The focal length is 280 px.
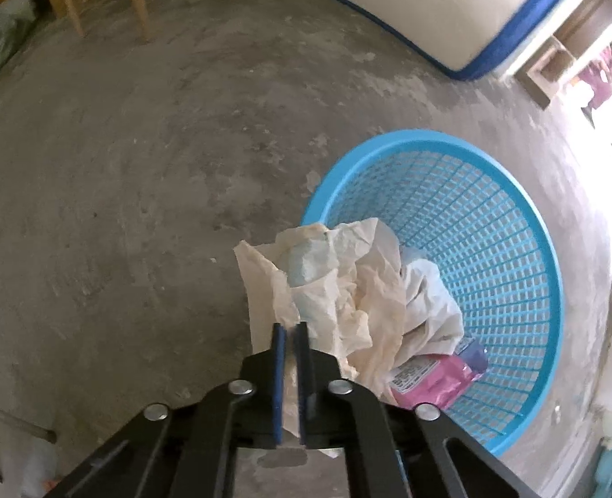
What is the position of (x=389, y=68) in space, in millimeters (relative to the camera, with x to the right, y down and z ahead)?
(188, -401, 503)

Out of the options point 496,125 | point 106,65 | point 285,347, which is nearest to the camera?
point 285,347

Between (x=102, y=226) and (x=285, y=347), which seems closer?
(x=285, y=347)

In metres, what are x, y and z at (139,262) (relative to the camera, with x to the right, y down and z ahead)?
(-0.223, 0.016, 0.326)

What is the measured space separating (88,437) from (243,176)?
0.444 metres

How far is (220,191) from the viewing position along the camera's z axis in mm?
372

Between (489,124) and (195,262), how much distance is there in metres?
0.736

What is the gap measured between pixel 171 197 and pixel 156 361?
0.222 m

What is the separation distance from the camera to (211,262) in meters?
0.343

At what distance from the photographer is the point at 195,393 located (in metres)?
0.285

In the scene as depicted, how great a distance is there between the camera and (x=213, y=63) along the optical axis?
0.443 meters

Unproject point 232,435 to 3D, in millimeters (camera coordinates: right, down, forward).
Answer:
(-18, 45, 55)

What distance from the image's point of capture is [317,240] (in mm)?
119

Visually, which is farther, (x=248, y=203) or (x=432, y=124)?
(x=432, y=124)

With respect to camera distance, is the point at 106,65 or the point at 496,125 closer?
the point at 106,65

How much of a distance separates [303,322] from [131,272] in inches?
12.51

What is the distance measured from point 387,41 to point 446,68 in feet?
0.542

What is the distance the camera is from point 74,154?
345 mm

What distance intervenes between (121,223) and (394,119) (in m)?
0.487

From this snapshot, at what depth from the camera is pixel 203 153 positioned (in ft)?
1.256

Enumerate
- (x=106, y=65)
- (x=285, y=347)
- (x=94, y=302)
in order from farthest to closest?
1. (x=106, y=65)
2. (x=94, y=302)
3. (x=285, y=347)

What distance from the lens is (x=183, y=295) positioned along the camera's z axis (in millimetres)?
323

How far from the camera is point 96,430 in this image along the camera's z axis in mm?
230
